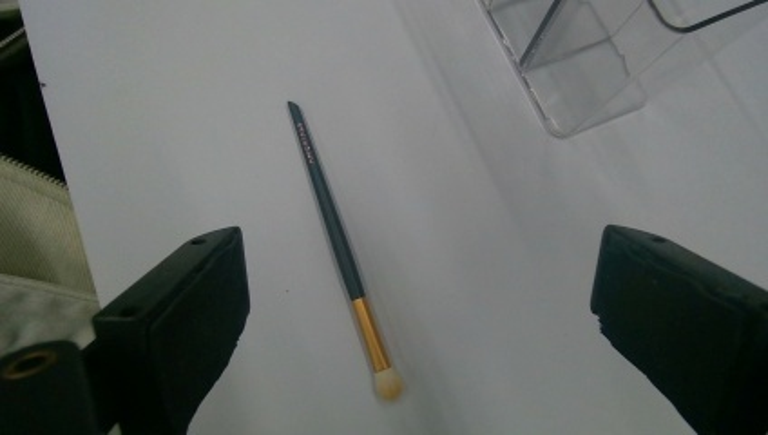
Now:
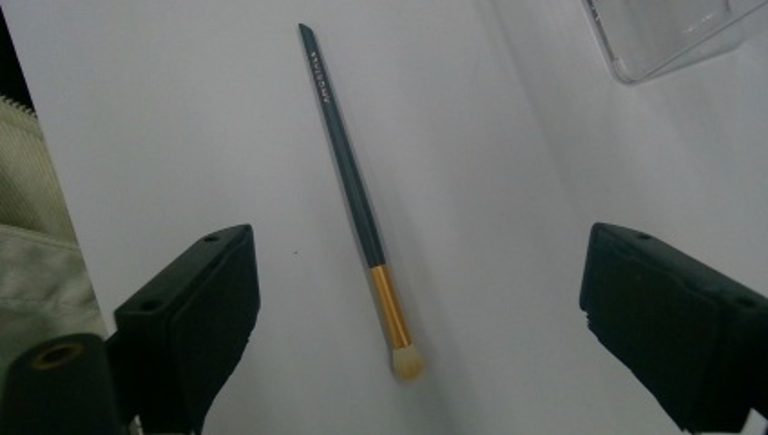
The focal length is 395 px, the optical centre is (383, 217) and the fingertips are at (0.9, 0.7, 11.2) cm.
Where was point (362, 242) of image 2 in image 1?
[344, 278]
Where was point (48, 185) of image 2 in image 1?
[67, 245]
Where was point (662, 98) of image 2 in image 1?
[590, 148]
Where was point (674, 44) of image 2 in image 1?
[592, 104]
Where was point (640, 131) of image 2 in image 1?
[575, 176]
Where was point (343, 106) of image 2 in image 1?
[326, 166]
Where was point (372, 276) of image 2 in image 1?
[354, 308]
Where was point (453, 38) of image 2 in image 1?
[415, 108]
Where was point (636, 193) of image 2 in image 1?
[579, 228]
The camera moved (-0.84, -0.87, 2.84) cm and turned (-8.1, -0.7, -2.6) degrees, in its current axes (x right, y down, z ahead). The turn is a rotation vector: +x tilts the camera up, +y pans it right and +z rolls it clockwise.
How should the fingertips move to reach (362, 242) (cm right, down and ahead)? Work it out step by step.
Match in image 1: (344, 278)
Lens distortion: small
Corrected for the turn = (344, 278) rotated by (8.1, 0.7, 2.6) degrees = (348, 220)
Disparity in y = 220 - 242 = -22 px
Pixels from centre = 220 - 217 = 3 px
Depth = (focal length · move down - pixels from centre · move ahead) / disparity = (395 · (-0.87) - 3 · 2.84) / (-22) = (-343.65 - 8.52) / (-22) = -352.17 / (-22) = 16.0 cm
Right of the camera = (x - centre x) · depth / focal length = (362 - 383) · 16.0 / 395 = -0.9 cm
Down from the camera = (y - centre y) · depth / focal length = (242 - 217) · 16.0 / 395 = 1.0 cm
Offset = (right, down, depth) - fingertips = (-0.9, 1.0, 16.0) - (0.9, 0.7, 11.2) = (-1.8, 0.3, 4.8) cm
Between the fingers? no
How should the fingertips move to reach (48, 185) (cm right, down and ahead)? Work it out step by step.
Match in image 1: (67, 245)
Lens distortion: small
Corrected for the turn = (67, 245) rotated by (8.1, 0.7, 2.6) degrees = (74, 175)
Disparity in x = 74 - 48 = 26 px
Pixels from centre = 74 - 383 = -309 px
Depth = (focal length · move right - pixels from centre · move ahead) / disparity = (395 · (-0.84) - (-309) · 2.84) / 26 = (-331.8 - (-877.56)) / 26 = 545.76 / 26 = 21.0 cm
Right of the camera ≈ -18.0 cm
Down from the camera ≈ -1.7 cm
Offset = (right, down, depth) - fingertips = (-18.0, -1.7, 21.0) - (0.9, 0.7, 11.2) = (-18.9, -2.4, 9.8) cm
Between the fingers? no
